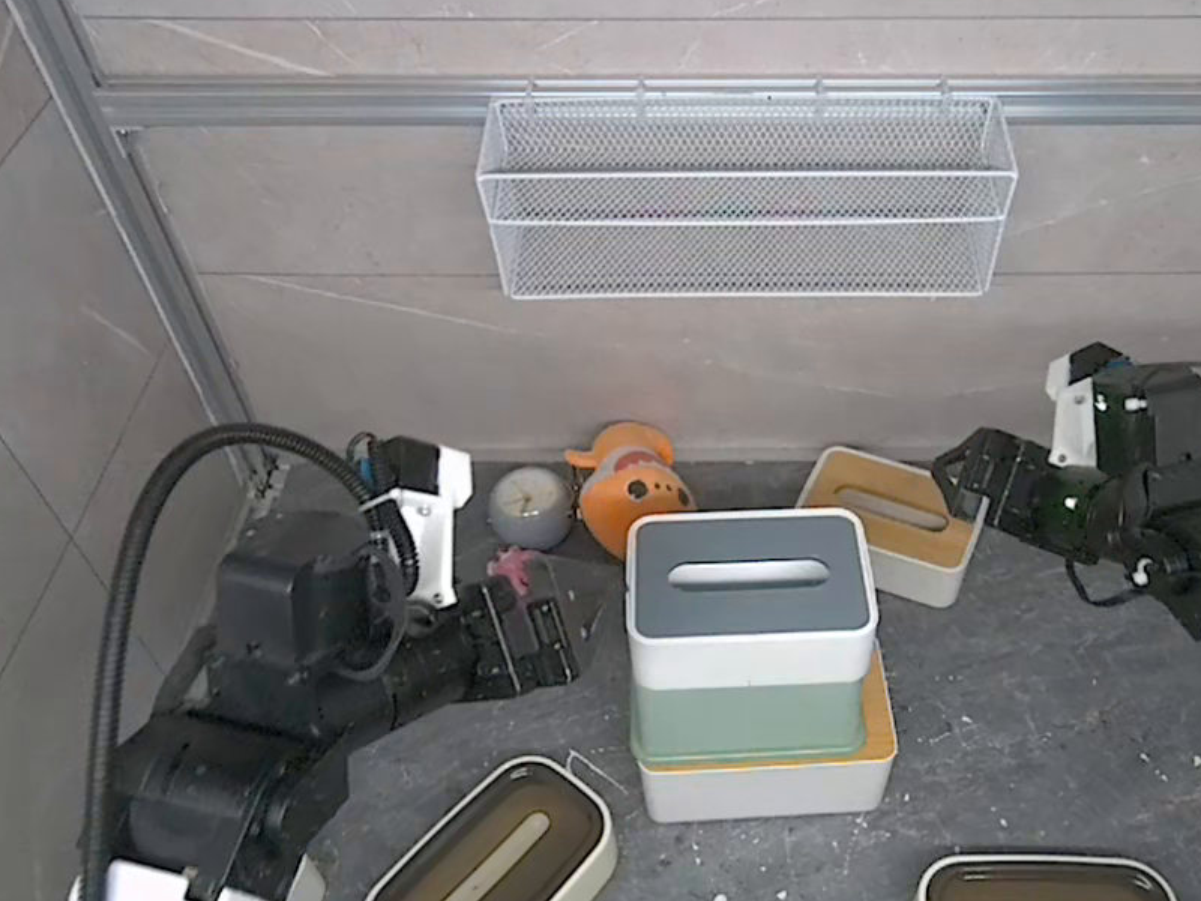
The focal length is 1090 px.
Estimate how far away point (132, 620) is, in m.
0.445
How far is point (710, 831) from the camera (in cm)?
94.8
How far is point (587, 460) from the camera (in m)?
1.127
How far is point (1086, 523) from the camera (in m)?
0.712
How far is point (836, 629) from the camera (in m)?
0.777
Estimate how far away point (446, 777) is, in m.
0.983
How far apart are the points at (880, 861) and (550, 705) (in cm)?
33.5
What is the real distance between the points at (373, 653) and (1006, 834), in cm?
62.3
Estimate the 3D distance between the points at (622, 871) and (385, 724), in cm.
42.8
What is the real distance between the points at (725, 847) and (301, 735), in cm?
52.0
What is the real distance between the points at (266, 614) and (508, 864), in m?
0.458
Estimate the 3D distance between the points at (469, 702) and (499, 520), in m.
0.569
